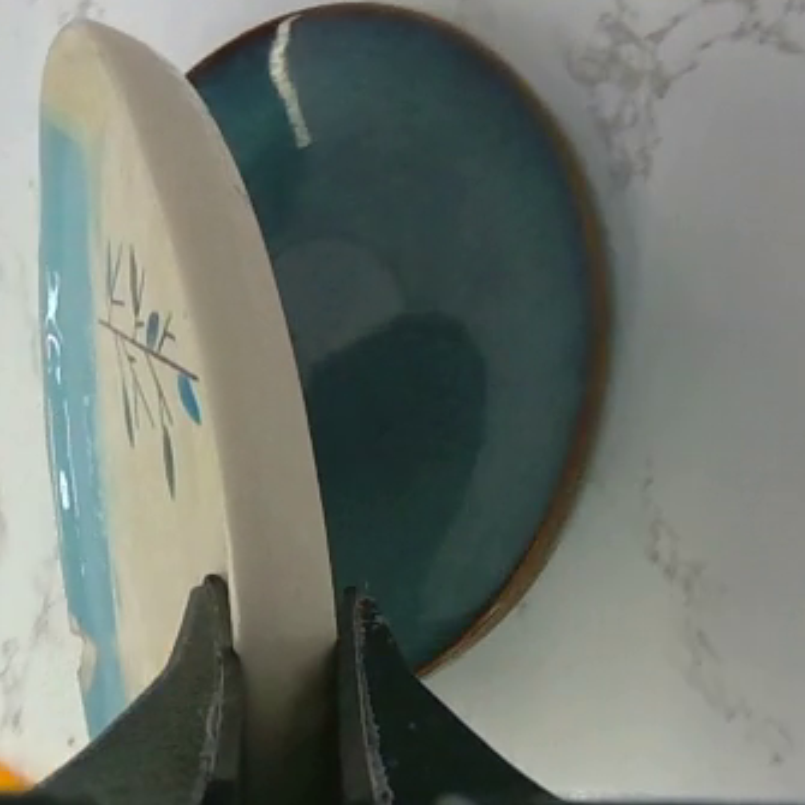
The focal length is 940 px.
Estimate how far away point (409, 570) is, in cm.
27.8
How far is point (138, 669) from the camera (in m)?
0.25
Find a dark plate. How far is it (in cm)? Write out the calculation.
Location: (416, 183)
Opposite edges: (352, 5), (521, 592)
Size in the image = sqrt((521 - 352)^2 + (592 - 5)^2) = 611 px
Physical size: about 18.0 cm
Depth = focal length * physical size / size in the image = 940 * 18.0 / 611 = 27.7 cm
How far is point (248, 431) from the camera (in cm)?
11.0
